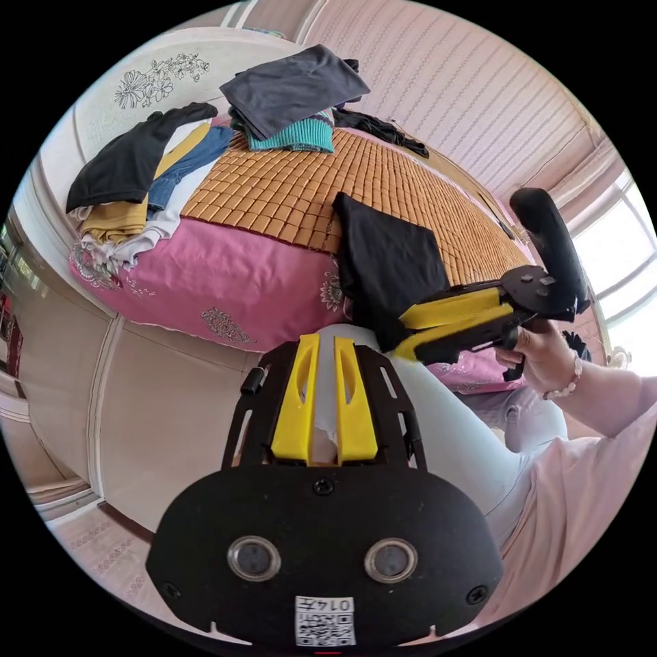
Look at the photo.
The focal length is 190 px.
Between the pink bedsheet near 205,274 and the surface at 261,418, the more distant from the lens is the pink bedsheet near 205,274.
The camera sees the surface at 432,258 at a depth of 36.9 centimeters.
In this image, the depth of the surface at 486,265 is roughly 51.7 centimeters.
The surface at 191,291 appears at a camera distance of 26.9 centimeters.
